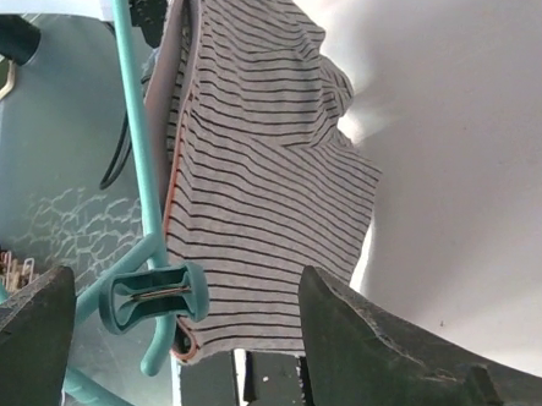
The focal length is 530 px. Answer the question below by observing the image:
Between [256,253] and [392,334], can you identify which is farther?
[256,253]

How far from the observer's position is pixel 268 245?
26.3cm

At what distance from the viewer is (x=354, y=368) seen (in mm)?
103

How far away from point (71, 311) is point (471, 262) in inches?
12.07

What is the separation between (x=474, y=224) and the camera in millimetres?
384

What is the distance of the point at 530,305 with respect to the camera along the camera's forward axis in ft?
1.150

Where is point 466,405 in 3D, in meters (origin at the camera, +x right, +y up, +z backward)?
(0.022, -0.024, -0.064)

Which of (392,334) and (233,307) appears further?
(233,307)

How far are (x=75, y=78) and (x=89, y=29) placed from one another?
0.079 m

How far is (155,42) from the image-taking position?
0.519 meters

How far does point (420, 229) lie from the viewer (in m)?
0.402

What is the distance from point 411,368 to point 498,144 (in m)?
0.345

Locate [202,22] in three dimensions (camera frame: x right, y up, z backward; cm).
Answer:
(-2.9, 7.5, -22.1)

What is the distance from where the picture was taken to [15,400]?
90 mm

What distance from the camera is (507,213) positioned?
0.375 metres

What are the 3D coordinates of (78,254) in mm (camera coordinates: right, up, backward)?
(-225, -61, -593)

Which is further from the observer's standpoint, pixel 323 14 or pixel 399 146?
pixel 323 14

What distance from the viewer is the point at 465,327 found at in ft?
1.198

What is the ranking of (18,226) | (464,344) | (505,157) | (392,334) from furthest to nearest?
(18,226) → (505,157) → (464,344) → (392,334)

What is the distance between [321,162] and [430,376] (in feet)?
0.808

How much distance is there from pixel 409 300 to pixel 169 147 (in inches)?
9.51

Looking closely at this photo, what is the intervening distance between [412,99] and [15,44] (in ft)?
2.130

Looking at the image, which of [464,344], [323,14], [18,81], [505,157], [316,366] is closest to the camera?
[316,366]
